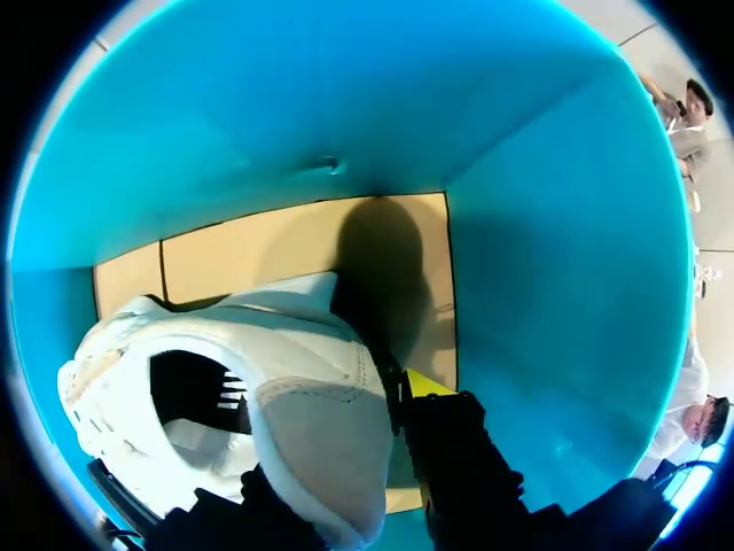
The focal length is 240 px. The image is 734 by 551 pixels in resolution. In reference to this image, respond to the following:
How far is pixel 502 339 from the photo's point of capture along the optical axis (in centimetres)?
10.1

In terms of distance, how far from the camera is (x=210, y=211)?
10.7 cm

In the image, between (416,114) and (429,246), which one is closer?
(416,114)

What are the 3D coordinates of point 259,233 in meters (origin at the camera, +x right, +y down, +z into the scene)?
(-0.076, -0.030, 0.134)

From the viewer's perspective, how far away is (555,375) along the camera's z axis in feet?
0.212

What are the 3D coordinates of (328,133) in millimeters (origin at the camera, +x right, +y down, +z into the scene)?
(-17, -48, 66)

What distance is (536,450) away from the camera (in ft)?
0.225

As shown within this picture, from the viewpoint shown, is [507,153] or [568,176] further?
[507,153]

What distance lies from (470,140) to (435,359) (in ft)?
0.429

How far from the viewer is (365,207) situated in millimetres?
141

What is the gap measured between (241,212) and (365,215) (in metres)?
0.077

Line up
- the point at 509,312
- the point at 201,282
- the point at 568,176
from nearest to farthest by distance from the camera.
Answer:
the point at 568,176, the point at 509,312, the point at 201,282

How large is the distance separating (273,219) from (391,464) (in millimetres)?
200

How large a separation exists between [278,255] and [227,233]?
0.133 feet

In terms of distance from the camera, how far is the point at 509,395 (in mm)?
94

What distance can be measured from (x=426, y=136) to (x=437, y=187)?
6.4cm

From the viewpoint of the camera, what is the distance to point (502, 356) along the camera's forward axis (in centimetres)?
10.1

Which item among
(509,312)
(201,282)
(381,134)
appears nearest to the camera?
(381,134)

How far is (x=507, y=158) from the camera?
7.5cm

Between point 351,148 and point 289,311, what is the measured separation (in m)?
0.078

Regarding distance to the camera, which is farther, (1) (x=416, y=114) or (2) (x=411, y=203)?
(2) (x=411, y=203)

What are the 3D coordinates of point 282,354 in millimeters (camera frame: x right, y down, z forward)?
(-36, 26, 79)

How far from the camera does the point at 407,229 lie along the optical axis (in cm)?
14.5
